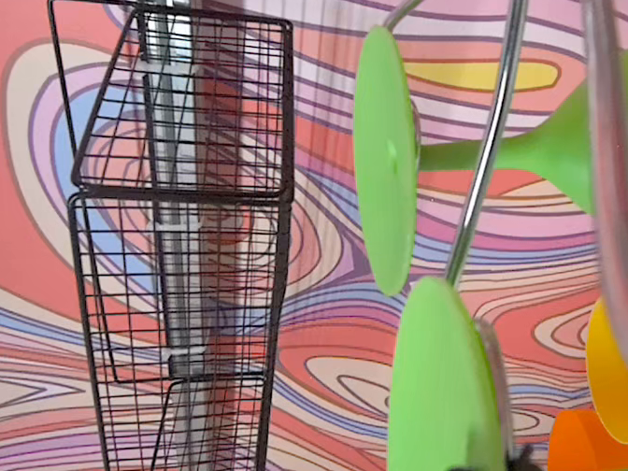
Q1. Which of point (x=255, y=162) or point (x=148, y=465) is the shorter distance from the camera?
A1. point (x=255, y=162)

Q2. Which of point (x=262, y=470) or point (x=401, y=120) is the shorter distance from the camera?
A2. point (x=401, y=120)

Q3. Which of point (x=148, y=89) or point (x=203, y=167) is the shorter distance from the camera?
A3. point (x=148, y=89)

Q4. Camera-to-point (x=557, y=262) range? Measure in centimetres. Just the number.
A4. 59.5

Q5. What distance separates point (x=401, y=120) from point (x=148, y=465)? Measure in centimetres. Just the number.
A5. 75.7

Q6. What distance separates point (x=255, y=162) from point (x=262, y=470)? Measure in centimetres. Just the number.
A6. 23.6

Q7. Can you measure point (x=203, y=167) to point (x=148, y=89)? Measure in centimetres. Just the number.
A7. 10.3

